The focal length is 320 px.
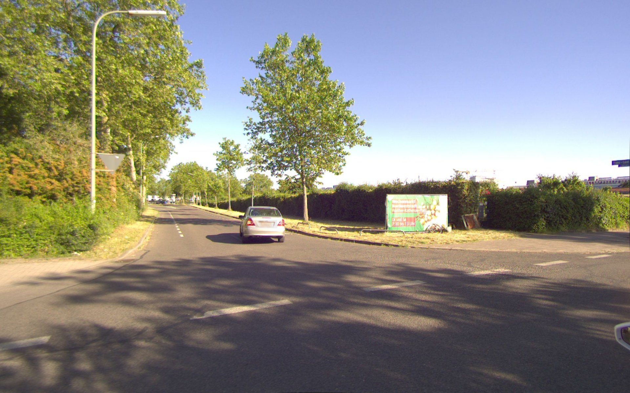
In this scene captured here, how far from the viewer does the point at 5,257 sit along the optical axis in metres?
8.25

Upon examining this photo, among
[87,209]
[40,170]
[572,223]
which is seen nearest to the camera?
[87,209]

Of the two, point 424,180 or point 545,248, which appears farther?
point 424,180

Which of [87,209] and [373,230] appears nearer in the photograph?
[87,209]

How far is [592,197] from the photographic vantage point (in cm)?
1953

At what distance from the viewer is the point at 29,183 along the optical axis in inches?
452

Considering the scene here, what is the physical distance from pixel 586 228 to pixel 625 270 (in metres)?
12.6

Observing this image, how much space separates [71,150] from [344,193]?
19363mm

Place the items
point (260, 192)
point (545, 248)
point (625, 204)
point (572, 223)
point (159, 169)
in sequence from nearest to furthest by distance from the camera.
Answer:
point (545, 248) → point (572, 223) → point (625, 204) → point (260, 192) → point (159, 169)

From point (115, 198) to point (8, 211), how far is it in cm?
820

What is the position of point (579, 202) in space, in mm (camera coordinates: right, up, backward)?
(15155, -190, -18649)

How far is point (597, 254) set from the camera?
32.0 ft

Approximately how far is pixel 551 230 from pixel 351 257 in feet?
41.6

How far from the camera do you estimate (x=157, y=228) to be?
61.1ft

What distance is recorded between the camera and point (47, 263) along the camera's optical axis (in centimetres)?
825

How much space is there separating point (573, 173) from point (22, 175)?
41129 millimetres

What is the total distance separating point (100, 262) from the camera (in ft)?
28.1

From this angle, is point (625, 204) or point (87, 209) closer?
point (87, 209)

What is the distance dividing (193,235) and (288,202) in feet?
86.7

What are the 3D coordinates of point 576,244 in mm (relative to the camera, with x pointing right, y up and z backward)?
(9631, -1618, -12001)

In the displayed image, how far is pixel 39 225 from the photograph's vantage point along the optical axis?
8.73 meters

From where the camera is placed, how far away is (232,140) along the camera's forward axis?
148 feet

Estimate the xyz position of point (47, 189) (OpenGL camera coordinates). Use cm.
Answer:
(-1011, 34, -1209)
